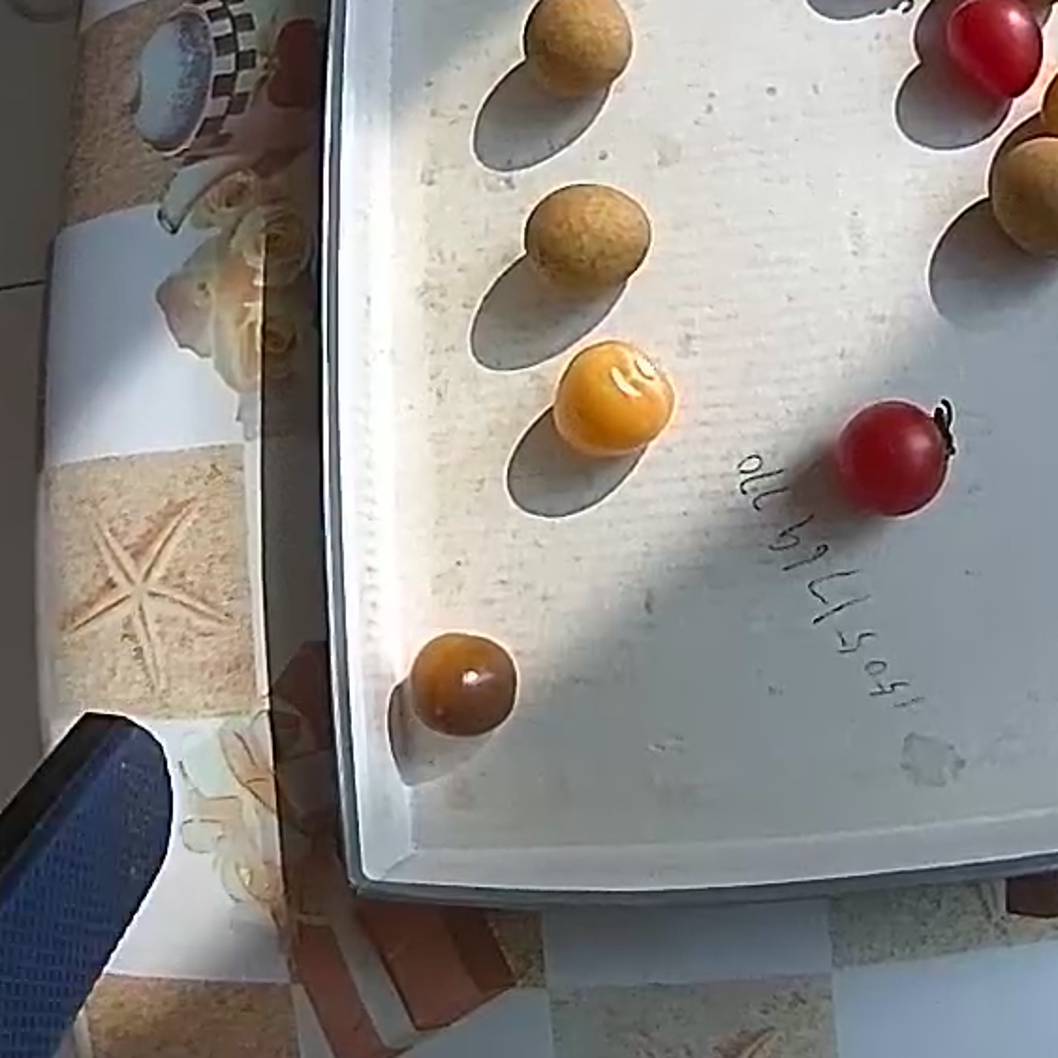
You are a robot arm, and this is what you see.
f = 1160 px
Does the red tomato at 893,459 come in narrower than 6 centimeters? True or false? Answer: true
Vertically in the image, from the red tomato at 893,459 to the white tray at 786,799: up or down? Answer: down
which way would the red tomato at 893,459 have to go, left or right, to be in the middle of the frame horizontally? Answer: left
